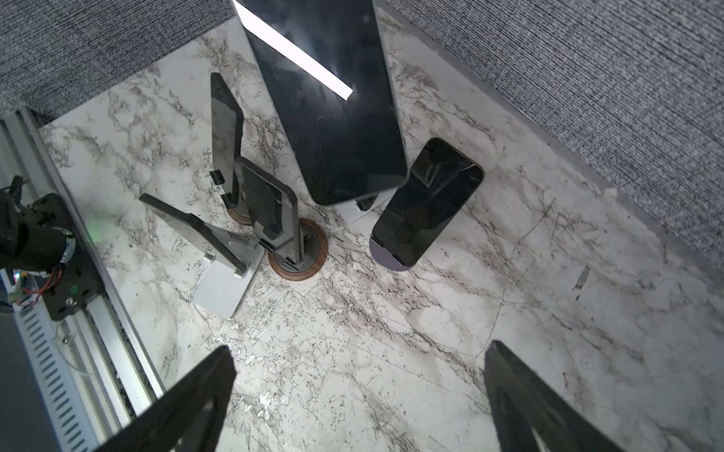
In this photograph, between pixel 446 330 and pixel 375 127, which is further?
pixel 446 330

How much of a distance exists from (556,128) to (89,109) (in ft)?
2.941

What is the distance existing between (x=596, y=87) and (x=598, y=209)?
0.602ft

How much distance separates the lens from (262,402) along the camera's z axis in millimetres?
339

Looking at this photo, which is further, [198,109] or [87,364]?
[198,109]

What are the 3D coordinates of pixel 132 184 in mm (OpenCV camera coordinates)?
(-382, -52, 441)

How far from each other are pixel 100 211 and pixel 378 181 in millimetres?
511

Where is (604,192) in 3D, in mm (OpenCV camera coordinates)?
(431, -38, 430)

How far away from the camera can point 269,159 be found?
455mm

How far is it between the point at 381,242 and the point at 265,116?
32.6cm

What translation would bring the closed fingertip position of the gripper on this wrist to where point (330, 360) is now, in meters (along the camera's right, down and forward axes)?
(-0.028, 0.139, 0.259)

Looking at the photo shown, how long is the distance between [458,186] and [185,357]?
41.9 centimetres

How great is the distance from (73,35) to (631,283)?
1.039 metres

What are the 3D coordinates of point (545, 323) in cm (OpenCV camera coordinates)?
(28.1, 14.5, 36.6)

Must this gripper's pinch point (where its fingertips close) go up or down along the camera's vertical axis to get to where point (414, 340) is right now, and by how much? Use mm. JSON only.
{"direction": "down", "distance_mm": 116}

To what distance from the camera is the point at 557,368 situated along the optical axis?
1.142ft

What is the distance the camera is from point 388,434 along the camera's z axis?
0.327 meters

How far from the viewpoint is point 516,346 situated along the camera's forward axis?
1.169 ft

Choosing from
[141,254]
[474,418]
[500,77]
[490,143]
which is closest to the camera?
[474,418]

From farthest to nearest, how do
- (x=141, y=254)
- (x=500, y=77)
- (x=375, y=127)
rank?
1. (x=500, y=77)
2. (x=141, y=254)
3. (x=375, y=127)

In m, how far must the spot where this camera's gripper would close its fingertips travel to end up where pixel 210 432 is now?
0.048

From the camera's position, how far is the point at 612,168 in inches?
17.38

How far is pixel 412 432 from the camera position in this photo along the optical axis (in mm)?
327

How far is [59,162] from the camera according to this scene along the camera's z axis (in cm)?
45.6

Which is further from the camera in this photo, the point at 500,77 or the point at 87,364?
the point at 500,77

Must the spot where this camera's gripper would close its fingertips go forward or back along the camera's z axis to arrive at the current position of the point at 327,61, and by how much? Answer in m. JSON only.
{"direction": "forward", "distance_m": 0.048}

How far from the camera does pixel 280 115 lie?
156 mm
